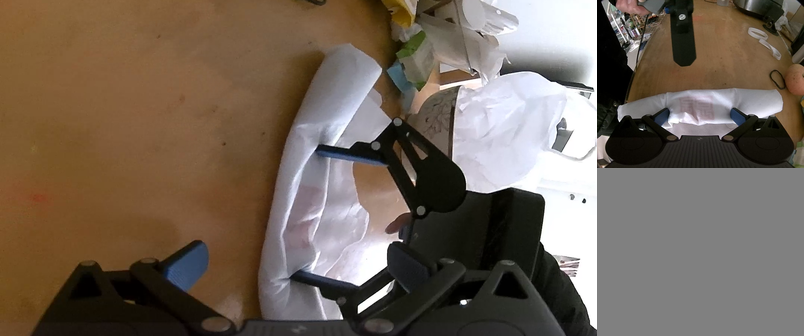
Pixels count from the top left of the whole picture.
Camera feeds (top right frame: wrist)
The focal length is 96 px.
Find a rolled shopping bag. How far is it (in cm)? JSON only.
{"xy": [745, 102], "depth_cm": 11.1}
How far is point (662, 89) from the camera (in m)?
0.158
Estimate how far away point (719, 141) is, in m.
0.055
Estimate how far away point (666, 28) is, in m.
0.250
